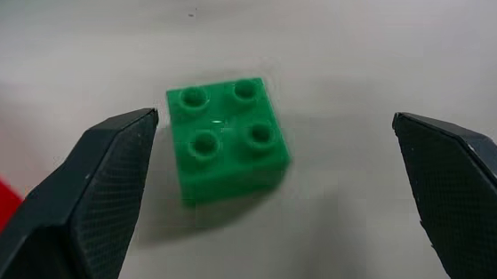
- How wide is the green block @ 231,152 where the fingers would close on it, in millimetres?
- About 32 mm, judging by the image.
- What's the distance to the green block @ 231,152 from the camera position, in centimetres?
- That's 10.4 cm.
